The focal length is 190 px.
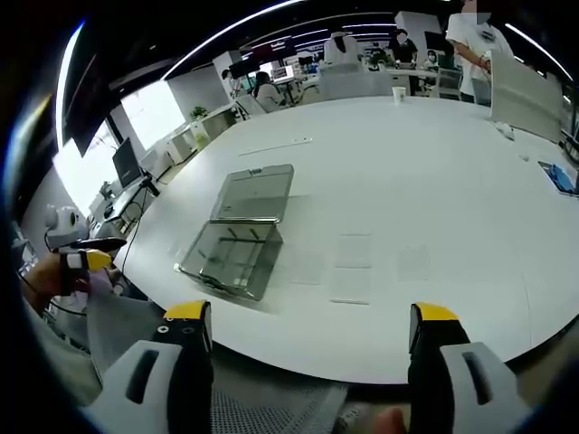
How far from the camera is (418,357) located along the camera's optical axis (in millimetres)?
61

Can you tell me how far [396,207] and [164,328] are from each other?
34.1 centimetres

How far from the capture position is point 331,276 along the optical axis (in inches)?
10.00

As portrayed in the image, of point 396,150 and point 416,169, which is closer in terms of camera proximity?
point 416,169

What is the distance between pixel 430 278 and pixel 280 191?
0.276 m

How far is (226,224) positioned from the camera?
1.094 ft

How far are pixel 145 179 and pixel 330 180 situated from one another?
90.2cm

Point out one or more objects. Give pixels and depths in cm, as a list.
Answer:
- small cup (398, 92): 67.4 cm
- table (452, 181): 30.4 cm

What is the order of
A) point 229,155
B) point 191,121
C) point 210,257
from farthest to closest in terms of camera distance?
point 191,121 > point 229,155 > point 210,257

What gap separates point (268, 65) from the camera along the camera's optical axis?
7.878ft

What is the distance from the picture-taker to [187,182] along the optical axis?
0.686 metres

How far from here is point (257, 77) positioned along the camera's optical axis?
6.141ft

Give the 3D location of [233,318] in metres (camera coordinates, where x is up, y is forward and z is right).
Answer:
(-0.147, 0.241, -0.104)

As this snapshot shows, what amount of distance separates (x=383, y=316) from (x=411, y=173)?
0.299 meters

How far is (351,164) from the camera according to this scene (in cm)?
43.0

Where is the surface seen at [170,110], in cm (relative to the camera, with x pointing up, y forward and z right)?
(274.9, 333.3, -338.4)

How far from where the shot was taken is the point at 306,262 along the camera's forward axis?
0.280 metres

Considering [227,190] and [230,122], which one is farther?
[230,122]
